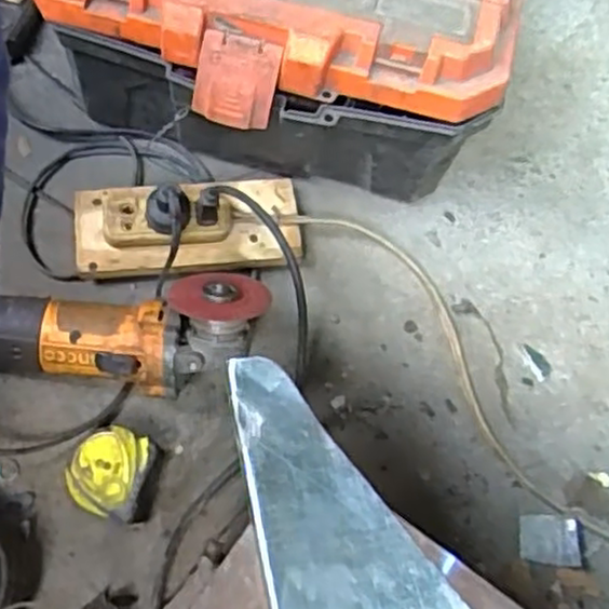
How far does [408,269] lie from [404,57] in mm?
211

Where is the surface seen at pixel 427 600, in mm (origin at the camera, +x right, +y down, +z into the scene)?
(52, 129, 360)

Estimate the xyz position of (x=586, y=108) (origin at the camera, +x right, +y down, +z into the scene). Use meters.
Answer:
(0.286, -0.204, 0.808)

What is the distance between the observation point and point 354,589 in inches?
14.00

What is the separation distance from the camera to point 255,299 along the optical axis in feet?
1.932

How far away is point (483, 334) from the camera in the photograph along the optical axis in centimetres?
69.2

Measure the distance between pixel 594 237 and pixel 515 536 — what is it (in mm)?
287

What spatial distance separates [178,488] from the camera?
2.008 ft

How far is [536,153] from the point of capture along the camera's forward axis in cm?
77.4

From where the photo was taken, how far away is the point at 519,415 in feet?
2.187

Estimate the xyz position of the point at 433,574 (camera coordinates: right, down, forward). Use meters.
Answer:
(0.055, 0.119, 0.364)

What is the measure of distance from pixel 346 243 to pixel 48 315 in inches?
10.95

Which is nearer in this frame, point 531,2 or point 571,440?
point 571,440

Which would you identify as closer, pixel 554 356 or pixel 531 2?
pixel 554 356

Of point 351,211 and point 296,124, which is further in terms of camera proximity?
point 351,211

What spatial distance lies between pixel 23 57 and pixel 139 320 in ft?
1.186

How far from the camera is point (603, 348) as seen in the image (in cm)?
70.1

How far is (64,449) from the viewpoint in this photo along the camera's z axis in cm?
61.1

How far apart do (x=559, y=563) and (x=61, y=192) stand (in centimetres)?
52.7

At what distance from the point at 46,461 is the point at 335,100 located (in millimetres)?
368

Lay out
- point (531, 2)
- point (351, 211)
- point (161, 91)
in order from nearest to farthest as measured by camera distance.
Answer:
point (161, 91) < point (351, 211) < point (531, 2)

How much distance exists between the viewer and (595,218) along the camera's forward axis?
0.754 metres

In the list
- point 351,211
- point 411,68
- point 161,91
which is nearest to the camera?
point 411,68
